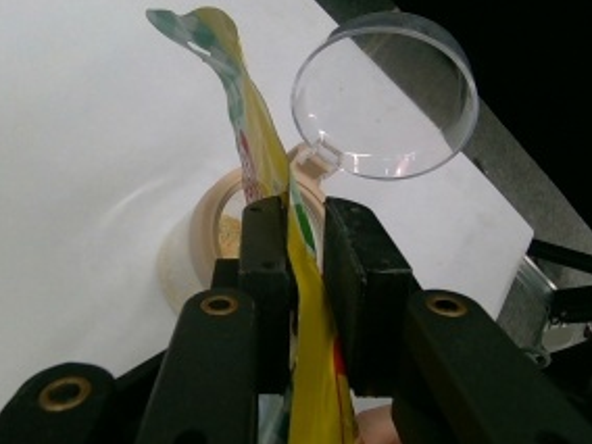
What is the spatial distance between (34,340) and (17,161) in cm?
10.7

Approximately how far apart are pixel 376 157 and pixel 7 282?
213 millimetres

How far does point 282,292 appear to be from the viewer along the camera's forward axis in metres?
0.08

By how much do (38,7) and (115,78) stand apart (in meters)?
0.07

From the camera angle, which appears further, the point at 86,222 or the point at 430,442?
the point at 86,222

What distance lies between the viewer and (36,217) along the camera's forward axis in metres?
0.26

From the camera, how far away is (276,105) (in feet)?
1.19

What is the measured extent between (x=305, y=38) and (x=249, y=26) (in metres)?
0.05

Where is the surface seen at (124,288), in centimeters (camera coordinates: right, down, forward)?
(-10.6, 4.1, 27.1)

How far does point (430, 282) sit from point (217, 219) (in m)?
0.24

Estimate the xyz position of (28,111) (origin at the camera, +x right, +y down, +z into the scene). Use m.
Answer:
(-0.167, -0.069, 0.270)

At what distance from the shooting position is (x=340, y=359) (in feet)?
0.29

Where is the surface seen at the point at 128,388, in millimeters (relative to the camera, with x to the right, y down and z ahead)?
(-25, 25, 65)

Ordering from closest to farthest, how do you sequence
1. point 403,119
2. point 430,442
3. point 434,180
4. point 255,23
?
point 430,442, point 403,119, point 255,23, point 434,180

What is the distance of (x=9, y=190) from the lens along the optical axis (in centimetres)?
25.3

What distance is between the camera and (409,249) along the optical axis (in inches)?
15.22

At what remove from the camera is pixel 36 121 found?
0.889ft

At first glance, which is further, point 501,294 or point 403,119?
point 501,294

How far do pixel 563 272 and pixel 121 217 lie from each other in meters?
1.58

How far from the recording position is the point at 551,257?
139.5cm

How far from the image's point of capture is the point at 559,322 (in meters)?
1.46

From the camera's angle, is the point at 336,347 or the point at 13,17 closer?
the point at 336,347

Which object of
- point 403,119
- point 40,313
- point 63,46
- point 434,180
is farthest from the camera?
point 434,180
